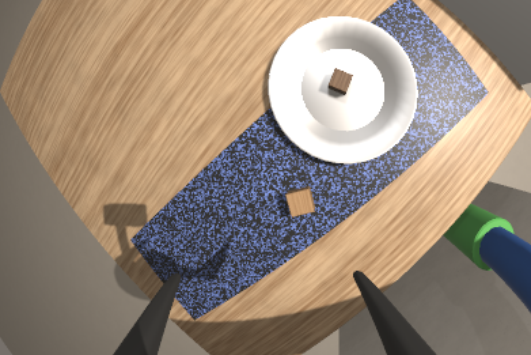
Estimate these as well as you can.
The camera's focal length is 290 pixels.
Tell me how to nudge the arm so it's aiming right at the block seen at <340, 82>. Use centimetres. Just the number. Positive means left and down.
[-11.3, -12.6]
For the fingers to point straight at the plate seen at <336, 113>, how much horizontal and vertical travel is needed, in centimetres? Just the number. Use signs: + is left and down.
[-11.5, -8.0]
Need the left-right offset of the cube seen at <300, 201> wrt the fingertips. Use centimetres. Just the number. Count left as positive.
-6.1
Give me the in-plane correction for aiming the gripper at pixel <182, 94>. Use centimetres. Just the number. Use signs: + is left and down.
[+12.8, -10.6]
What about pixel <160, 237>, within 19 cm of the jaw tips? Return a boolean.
False
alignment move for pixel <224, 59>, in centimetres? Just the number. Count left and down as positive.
[+5.4, -16.3]
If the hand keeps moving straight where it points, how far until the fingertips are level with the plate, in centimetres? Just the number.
27.7
